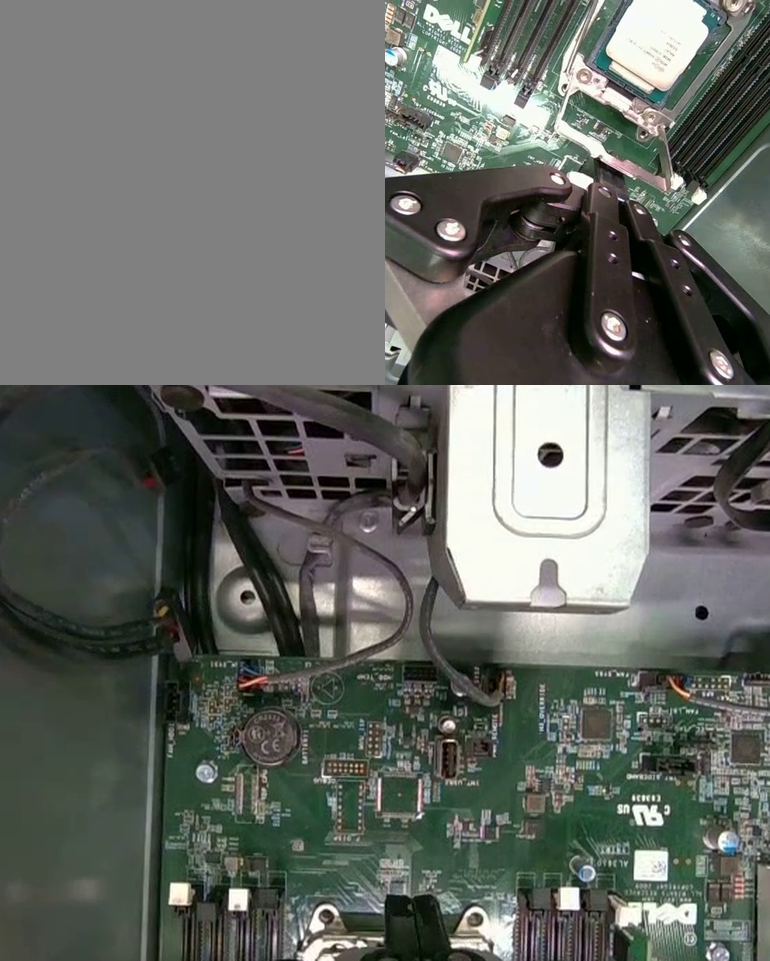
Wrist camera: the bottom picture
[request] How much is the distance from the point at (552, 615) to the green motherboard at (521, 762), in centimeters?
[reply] 6.1
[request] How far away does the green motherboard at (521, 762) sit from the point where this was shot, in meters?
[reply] 0.209
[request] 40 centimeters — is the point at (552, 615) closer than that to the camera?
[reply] Yes.
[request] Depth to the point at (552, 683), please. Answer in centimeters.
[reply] 21.1
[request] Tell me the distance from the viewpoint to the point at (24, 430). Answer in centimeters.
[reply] 11.6
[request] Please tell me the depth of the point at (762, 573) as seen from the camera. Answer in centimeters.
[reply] 22.9
